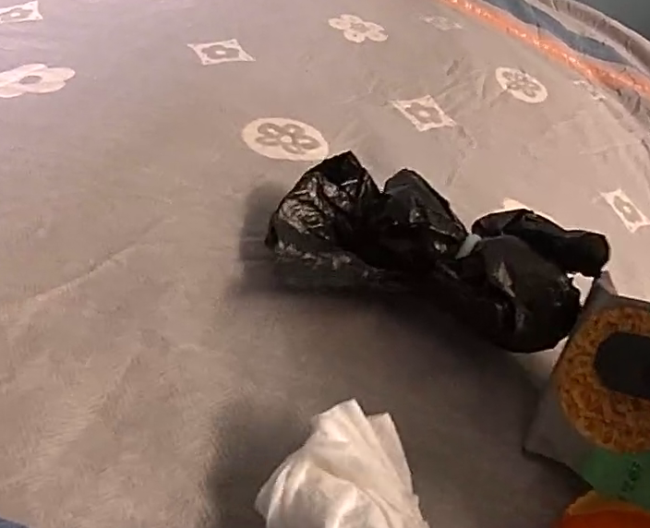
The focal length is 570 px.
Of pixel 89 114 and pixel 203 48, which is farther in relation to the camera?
pixel 203 48

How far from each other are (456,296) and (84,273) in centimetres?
12.5

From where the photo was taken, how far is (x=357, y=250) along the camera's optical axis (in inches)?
8.08

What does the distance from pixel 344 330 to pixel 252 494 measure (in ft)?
0.231

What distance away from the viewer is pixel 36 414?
13.5 centimetres

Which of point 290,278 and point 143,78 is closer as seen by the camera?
point 290,278

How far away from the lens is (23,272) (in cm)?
17.2

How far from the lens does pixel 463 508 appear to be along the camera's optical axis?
0.149 metres

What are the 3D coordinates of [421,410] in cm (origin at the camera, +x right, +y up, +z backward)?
(3.1, -4.6, -17.4)

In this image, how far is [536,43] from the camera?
563 mm

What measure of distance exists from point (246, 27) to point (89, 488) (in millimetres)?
342

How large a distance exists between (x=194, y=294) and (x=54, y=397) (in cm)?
6.0

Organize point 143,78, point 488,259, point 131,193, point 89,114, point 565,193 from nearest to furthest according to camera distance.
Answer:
point 488,259
point 131,193
point 89,114
point 143,78
point 565,193

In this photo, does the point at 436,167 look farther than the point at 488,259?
Yes

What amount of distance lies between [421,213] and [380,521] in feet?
0.399

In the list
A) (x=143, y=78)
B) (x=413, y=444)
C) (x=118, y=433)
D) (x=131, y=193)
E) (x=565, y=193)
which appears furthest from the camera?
(x=565, y=193)

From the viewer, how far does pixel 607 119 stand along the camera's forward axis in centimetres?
44.5

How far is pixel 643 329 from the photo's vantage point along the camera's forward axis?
16.0cm

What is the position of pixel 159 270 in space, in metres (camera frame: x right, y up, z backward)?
(-0.056, -0.001, -0.190)

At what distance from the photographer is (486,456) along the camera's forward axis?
16.6 cm

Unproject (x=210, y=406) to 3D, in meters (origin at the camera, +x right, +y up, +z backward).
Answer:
(-0.032, -0.039, -0.153)

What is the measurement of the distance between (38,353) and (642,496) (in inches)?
7.44

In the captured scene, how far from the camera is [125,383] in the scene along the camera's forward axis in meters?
0.152
